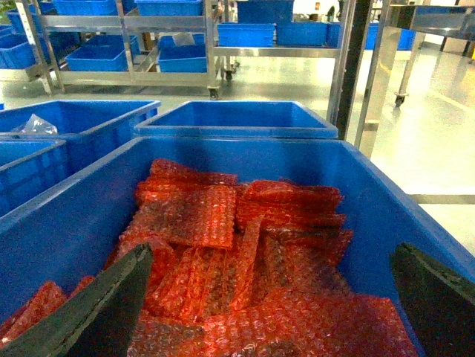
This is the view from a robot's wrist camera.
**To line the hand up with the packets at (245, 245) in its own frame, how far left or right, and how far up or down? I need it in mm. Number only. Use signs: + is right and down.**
[-8, 160]

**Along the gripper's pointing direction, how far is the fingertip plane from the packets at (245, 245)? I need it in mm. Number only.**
184

